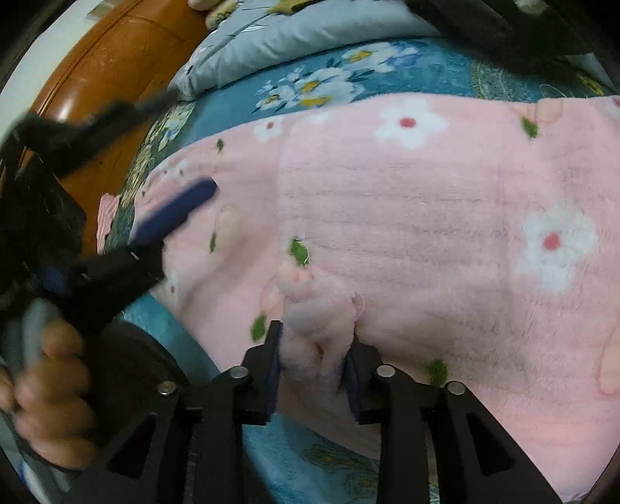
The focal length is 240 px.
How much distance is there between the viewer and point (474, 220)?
83mm

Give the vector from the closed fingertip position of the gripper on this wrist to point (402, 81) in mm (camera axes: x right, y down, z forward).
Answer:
(97, -232, 50)

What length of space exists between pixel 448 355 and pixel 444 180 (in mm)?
77

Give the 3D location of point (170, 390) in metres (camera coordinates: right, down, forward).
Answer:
(-0.048, 0.043, 0.063)

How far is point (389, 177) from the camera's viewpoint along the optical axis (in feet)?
0.353

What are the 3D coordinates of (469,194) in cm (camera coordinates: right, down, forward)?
(7.1, -3.2, 8.5)

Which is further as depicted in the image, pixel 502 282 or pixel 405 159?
pixel 405 159

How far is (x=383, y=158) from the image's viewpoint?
0.109 meters

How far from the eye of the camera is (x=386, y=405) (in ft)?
0.209

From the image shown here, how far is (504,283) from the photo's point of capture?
0.071m

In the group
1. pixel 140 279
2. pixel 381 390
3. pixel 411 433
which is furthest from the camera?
pixel 140 279

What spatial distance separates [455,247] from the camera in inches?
3.49

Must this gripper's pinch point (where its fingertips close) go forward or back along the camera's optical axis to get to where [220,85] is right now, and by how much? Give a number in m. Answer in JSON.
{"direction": "forward", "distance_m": 0.216}

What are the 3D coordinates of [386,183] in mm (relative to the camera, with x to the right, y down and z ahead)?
(38, -41, 109)

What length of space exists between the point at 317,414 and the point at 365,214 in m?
0.104

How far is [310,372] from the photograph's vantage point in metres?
0.094

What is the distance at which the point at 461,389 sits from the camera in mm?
63

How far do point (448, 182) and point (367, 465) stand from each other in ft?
0.602

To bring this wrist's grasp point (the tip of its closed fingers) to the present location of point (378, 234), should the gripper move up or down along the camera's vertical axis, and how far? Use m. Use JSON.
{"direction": "up", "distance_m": 0.052}

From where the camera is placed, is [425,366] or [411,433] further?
[425,366]

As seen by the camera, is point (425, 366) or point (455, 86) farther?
point (455, 86)

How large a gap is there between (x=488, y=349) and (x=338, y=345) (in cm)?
6.4

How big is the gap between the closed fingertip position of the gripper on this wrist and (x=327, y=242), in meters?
0.051

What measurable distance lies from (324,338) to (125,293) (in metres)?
0.127

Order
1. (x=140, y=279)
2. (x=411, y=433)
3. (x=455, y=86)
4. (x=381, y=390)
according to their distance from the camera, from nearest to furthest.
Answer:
1. (x=411, y=433)
2. (x=381, y=390)
3. (x=140, y=279)
4. (x=455, y=86)

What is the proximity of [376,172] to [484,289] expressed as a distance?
7.7 centimetres

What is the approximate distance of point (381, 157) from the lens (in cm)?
11.0
